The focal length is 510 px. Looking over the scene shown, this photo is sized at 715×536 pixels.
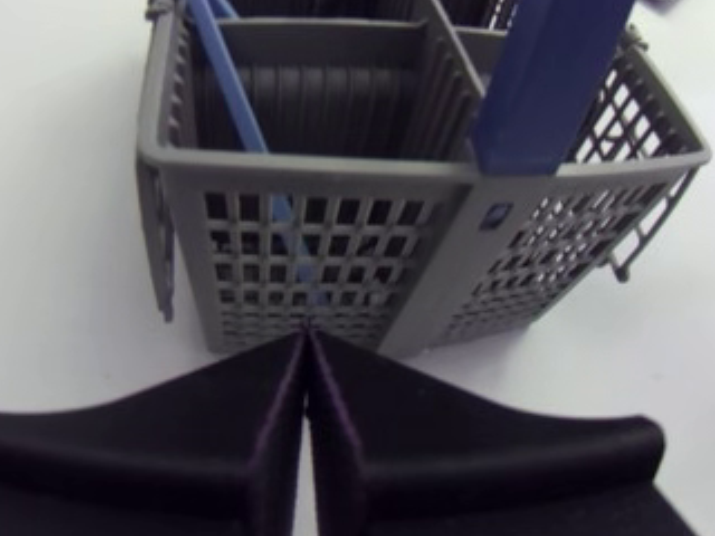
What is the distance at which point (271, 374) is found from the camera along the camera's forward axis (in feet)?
0.254

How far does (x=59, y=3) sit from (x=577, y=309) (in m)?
0.388

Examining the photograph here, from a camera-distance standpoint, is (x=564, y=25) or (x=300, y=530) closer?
(x=564, y=25)

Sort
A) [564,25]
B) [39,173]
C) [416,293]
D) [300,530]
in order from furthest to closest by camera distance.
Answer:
[39,173] → [300,530] → [416,293] → [564,25]

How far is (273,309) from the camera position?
15.1 cm

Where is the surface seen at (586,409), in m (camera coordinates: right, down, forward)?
(0.102, 0.065, 0.203)

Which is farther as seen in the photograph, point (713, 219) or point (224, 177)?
point (713, 219)

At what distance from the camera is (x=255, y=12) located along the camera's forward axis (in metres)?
0.200

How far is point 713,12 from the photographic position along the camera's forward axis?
19.69 inches

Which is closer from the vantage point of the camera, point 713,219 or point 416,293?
point 416,293

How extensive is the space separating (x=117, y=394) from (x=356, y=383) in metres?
0.138

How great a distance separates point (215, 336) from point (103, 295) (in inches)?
2.55

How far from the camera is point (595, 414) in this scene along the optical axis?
203 millimetres

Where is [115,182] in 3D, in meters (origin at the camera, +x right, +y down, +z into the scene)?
(-0.115, -0.039, 0.219)

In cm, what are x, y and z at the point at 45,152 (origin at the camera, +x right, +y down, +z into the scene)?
(-16.0, -5.6, 22.0)

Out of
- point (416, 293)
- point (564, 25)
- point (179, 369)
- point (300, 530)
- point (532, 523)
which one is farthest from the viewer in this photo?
point (179, 369)

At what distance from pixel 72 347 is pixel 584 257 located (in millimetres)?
195

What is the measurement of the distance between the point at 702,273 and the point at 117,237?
1.049 ft

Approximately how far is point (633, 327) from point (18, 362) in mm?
281

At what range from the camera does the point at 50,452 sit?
0.118ft

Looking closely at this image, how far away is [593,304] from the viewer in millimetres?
231

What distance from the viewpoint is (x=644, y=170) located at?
0.124 meters

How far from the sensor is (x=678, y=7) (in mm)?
465
